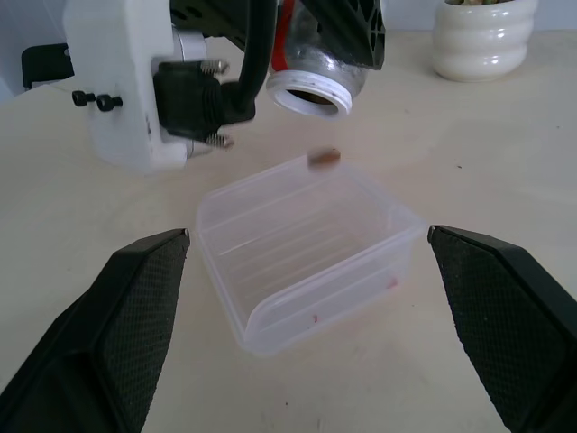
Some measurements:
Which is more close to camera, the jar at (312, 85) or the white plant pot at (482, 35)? the jar
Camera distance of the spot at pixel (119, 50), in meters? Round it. around 0.11 m
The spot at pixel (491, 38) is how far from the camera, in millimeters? around 364 mm
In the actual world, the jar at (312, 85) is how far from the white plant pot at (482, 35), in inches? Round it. around 13 in
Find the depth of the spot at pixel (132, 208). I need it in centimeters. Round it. around 30 cm
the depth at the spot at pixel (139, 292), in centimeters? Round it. around 7 cm
